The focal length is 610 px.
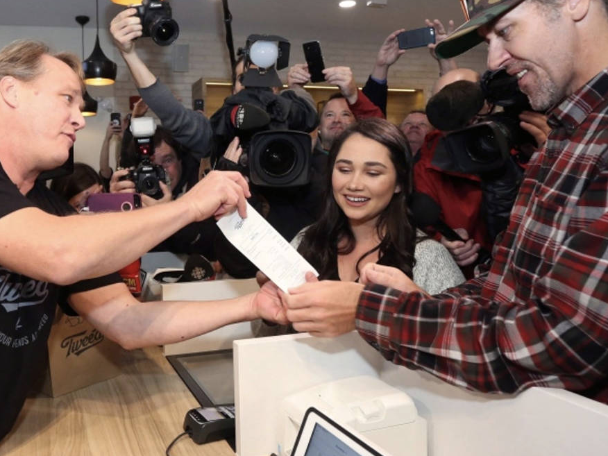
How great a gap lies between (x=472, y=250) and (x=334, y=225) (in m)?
0.42

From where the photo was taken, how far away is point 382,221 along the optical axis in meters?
1.81

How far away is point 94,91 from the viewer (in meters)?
5.96

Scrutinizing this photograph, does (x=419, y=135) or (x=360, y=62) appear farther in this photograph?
(x=360, y=62)

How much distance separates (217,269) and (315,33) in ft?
14.4

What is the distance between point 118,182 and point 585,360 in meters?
1.86

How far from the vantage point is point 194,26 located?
5.89m

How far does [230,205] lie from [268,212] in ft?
2.91

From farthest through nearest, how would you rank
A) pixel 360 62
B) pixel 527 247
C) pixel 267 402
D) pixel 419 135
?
pixel 360 62, pixel 419 135, pixel 267 402, pixel 527 247

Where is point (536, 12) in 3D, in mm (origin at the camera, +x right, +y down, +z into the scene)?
(378, -353, 1017)

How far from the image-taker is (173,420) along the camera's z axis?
52.4 inches

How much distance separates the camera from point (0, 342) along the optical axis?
3.85 feet

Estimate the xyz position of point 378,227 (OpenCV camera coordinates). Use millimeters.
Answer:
(218, -2, 1814)

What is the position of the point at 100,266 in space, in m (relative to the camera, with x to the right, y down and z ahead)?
(-0.36, 0.07, 1.06)

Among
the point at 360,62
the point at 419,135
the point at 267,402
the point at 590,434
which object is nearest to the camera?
the point at 590,434

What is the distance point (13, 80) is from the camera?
1227 millimetres

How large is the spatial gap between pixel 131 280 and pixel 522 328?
1309 millimetres

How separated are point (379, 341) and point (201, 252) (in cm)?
160

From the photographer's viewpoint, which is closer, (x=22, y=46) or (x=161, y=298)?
(x=22, y=46)

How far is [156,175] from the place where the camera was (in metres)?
2.29

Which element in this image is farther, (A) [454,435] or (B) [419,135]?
(B) [419,135]

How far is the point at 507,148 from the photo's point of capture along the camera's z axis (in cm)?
157

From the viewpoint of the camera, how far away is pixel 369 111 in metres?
2.47
